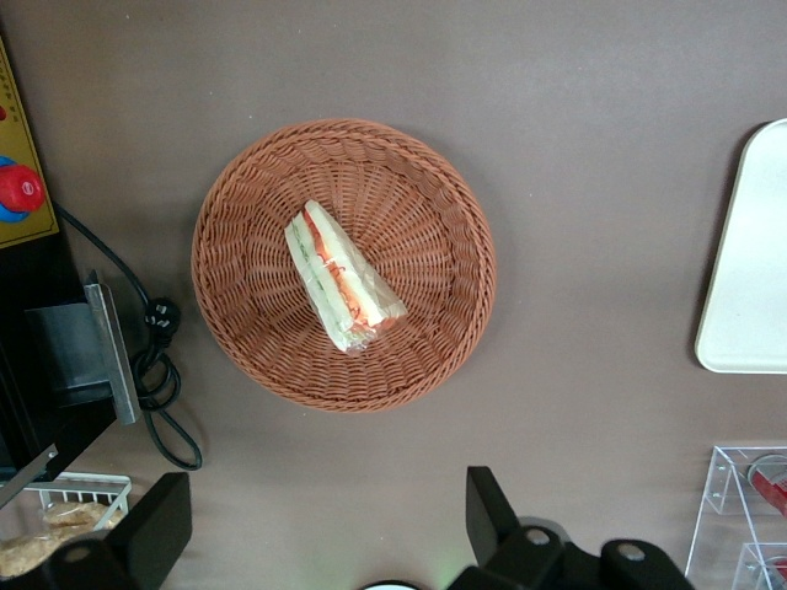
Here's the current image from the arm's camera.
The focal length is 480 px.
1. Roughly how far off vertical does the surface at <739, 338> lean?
roughly 89 deg
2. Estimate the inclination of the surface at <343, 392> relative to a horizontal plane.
roughly 57 deg
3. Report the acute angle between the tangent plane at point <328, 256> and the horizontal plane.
roughly 41 deg
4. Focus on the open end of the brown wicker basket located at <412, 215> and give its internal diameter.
roughly 11 inches
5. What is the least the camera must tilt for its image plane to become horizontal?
roughly 19 deg
